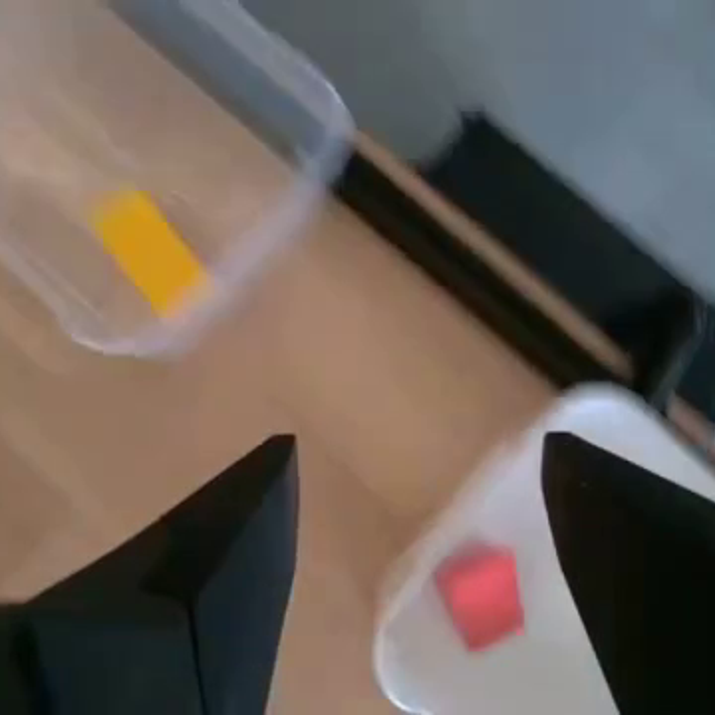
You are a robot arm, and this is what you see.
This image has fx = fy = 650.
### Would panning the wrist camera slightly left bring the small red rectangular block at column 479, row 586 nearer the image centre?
no

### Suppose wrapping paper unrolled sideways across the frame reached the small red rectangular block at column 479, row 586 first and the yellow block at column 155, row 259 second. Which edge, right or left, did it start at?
right

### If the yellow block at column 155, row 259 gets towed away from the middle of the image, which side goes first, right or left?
left

